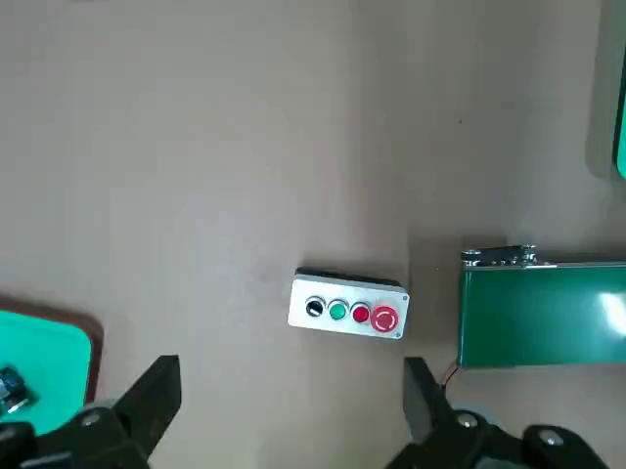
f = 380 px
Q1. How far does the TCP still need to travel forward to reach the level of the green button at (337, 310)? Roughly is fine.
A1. In the pointing direction, the distance still to close between the jaws and the green button at (337, 310) is 15 in.

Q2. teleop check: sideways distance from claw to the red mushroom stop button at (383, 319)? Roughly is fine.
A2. The lateral move that lines the hand up with the red mushroom stop button at (383, 319) is 4 in right.

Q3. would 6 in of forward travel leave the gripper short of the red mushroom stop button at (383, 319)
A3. Yes

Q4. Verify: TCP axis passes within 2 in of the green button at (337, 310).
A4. No

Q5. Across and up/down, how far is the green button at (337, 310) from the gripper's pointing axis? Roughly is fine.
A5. Aligning the claw with the green button at (337, 310) in the gripper's own frame takes 1 in right and 4 in down.

